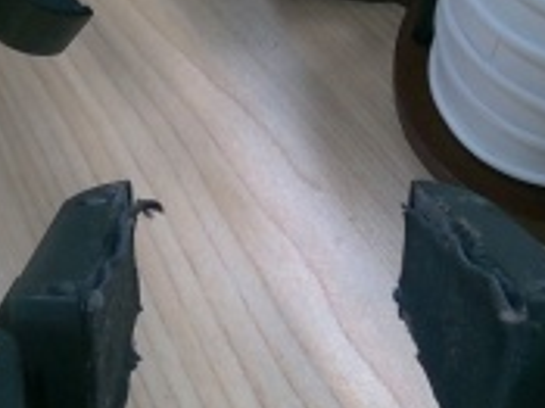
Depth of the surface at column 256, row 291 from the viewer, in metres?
0.187 metres

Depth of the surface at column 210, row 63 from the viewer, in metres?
0.225 metres

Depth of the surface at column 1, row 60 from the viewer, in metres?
0.239 metres

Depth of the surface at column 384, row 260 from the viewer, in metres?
0.186 metres

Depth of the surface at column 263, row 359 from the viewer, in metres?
0.178 metres

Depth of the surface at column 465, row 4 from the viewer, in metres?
0.148 metres

